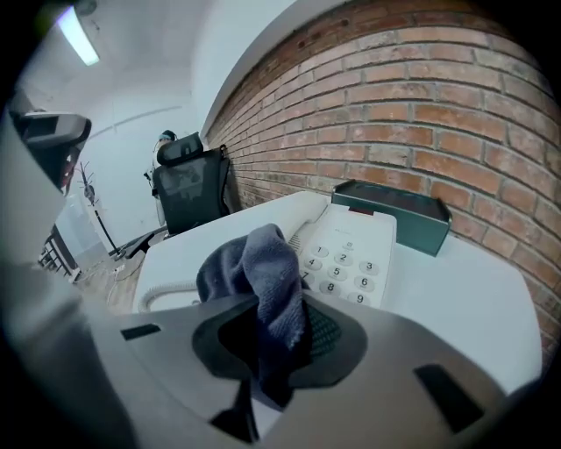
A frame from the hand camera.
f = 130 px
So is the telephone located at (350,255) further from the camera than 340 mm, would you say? No.
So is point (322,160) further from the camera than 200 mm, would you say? Yes.
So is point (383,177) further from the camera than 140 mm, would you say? Yes.
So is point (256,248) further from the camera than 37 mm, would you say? Yes.
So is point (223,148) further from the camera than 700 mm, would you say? Yes.
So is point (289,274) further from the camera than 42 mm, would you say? Yes.
